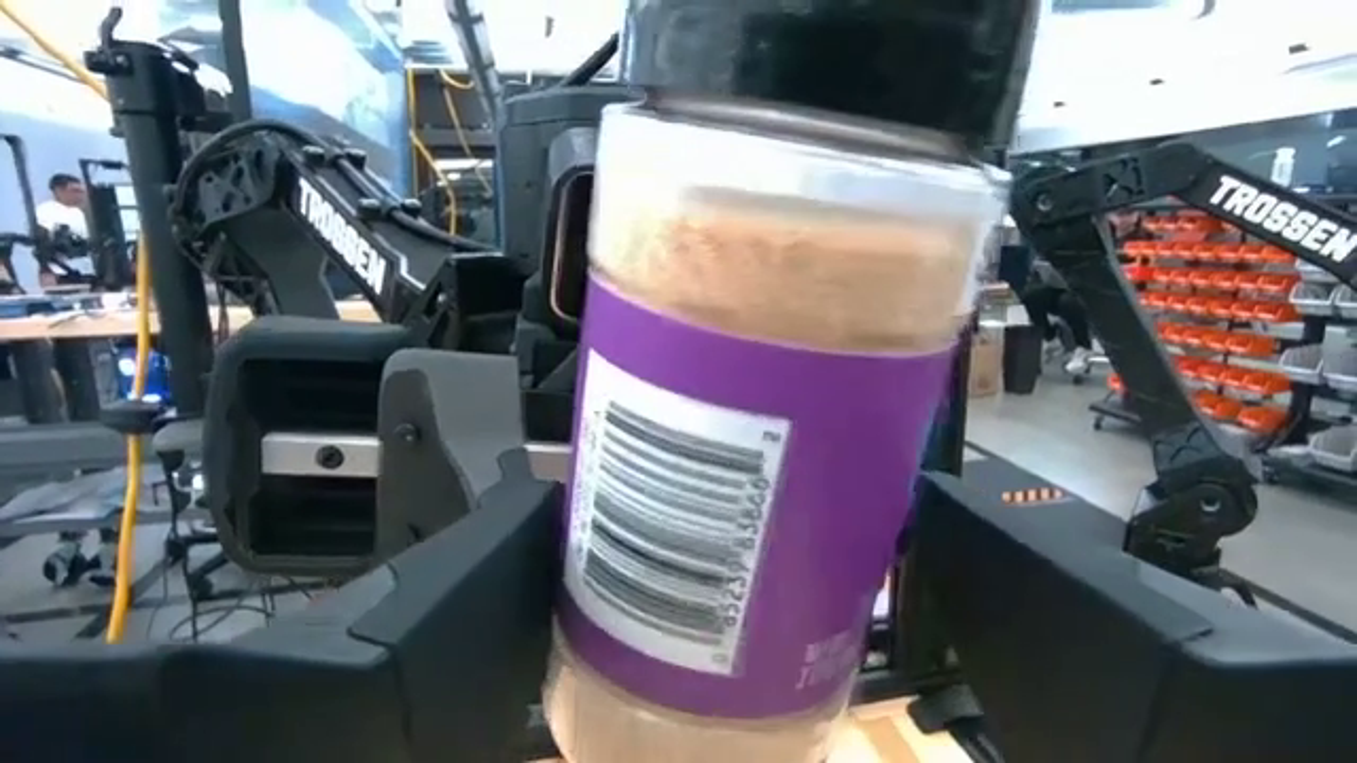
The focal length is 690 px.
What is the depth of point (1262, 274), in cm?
308.2
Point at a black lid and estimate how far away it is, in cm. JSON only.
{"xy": [917, 62], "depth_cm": 6.2}
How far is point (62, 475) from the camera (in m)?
2.00
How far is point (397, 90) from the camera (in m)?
3.09
